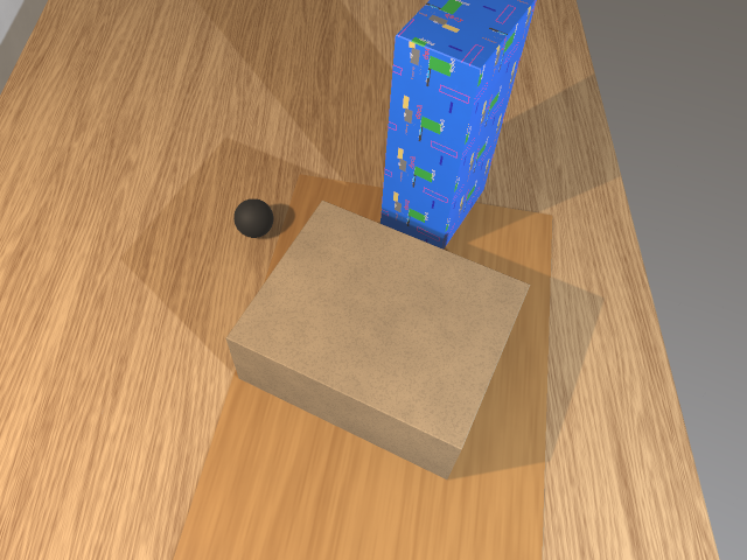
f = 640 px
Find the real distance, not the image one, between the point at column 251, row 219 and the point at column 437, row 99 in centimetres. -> ~22.7 centimetres
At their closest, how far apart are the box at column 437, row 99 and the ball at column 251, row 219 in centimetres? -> ~11.0 centimetres
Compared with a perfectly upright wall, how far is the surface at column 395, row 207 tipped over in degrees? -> ~0 deg
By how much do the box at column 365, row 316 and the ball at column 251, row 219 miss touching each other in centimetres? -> ~5.5 centimetres
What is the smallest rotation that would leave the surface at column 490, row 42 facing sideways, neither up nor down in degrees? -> ~89 deg
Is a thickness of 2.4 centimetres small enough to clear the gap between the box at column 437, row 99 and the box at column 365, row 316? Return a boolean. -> true
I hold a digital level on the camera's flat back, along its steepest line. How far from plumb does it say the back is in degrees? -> ~57 deg
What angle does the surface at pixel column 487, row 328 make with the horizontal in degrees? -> ~0 deg
